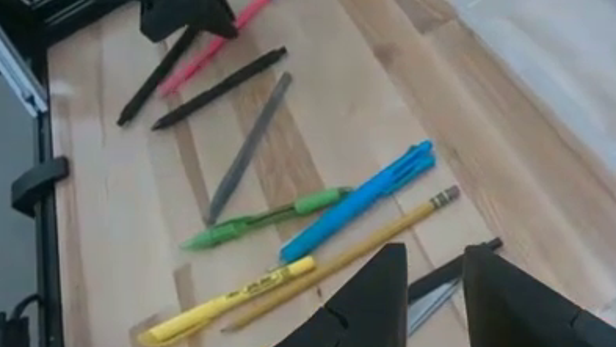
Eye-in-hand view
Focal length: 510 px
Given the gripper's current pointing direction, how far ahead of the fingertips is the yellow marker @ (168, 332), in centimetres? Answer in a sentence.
The along-axis distance from the fingertips to the yellow marker @ (168, 332) works out to 19.9 centimetres.

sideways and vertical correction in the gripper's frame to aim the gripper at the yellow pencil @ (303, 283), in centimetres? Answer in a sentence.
Aligning the claw with the yellow pencil @ (303, 283) in the gripper's own frame takes 6.7 centimetres left and 13.8 centimetres down.

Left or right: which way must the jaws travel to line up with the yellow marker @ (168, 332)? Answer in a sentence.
Relative to my fingers, the yellow marker @ (168, 332) is on my left.

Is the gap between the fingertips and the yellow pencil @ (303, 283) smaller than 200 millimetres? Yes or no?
No

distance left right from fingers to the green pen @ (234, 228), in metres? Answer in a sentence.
Relative to the jaws, the side-to-side position of the green pen @ (234, 228) is 0.126 metres left.

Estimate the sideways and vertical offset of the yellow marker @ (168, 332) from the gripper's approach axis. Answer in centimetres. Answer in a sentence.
Aligning the claw with the yellow marker @ (168, 332) in the gripper's frame takes 16.3 centimetres left and 17.2 centimetres down.

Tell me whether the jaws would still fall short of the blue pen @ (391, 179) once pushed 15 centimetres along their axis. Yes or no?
Yes

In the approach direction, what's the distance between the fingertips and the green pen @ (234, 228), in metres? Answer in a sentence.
The remaining forward travel before the fingers are even with the green pen @ (234, 228) is 0.252 metres.

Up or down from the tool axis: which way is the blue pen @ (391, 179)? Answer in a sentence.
For pointing at the blue pen @ (391, 179), the required vertical shift in the end effector's frame is down.

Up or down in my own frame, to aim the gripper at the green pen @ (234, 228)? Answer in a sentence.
In the gripper's frame, pointing straight at the green pen @ (234, 228) requires the gripper to move down.

